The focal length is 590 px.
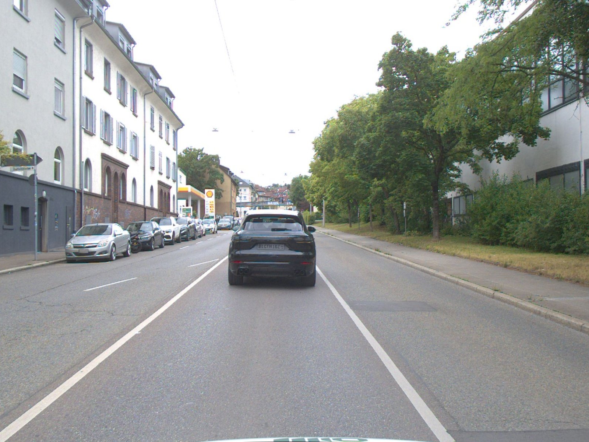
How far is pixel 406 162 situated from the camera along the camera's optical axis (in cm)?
2785

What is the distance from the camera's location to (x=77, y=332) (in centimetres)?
798

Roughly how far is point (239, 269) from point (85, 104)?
23193 mm

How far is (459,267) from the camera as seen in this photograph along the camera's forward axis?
55.3ft

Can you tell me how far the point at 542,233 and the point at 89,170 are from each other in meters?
24.1

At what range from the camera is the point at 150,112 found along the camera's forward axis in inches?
1915

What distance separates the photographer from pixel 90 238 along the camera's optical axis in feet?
72.4

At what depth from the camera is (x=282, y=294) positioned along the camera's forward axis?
11983 mm

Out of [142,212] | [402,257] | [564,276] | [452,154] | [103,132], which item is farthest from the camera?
[142,212]

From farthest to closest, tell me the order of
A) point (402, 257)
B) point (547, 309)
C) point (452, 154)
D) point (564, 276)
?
point (452, 154) → point (402, 257) → point (564, 276) → point (547, 309)

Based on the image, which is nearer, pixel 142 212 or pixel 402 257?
pixel 402 257

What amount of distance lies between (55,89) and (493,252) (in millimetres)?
20725

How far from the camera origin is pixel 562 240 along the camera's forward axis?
63.5 ft

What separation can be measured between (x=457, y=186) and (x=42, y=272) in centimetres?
2510

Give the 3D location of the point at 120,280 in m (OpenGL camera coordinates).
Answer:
(-4.30, -1.41, -14.70)

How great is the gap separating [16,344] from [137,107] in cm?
3912

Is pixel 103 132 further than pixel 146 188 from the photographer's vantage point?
No

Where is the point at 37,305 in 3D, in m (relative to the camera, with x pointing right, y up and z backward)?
(-4.65, -1.46, -10.73)

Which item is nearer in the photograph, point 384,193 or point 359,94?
point 384,193

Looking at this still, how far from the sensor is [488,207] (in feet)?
83.8

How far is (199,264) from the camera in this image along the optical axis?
62.9 feet

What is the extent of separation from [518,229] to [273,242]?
12.8 metres

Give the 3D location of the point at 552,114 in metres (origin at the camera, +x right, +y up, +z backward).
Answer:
(11.82, 4.64, -27.37)
